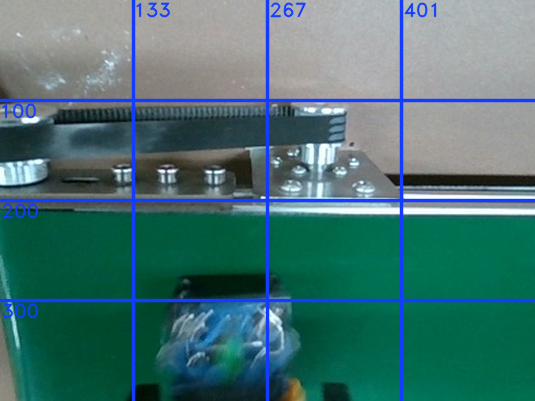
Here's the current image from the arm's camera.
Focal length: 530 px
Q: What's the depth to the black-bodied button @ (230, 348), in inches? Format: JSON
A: {"estimate_in": 6.3}
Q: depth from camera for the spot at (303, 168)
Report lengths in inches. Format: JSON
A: {"estimate_in": 7.5}
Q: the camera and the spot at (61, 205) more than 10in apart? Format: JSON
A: {"estimate": false}
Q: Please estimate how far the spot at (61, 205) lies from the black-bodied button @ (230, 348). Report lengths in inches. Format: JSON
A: {"estimate_in": 2.7}
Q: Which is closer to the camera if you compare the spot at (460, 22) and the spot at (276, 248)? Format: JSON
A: {"estimate": "spot at (276, 248)"}
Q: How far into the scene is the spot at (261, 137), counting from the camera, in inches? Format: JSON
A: {"estimate_in": 7.1}
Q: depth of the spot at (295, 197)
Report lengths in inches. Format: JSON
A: {"estimate_in": 6.7}
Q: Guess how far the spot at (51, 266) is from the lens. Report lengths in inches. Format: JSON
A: {"estimate_in": 6.7}
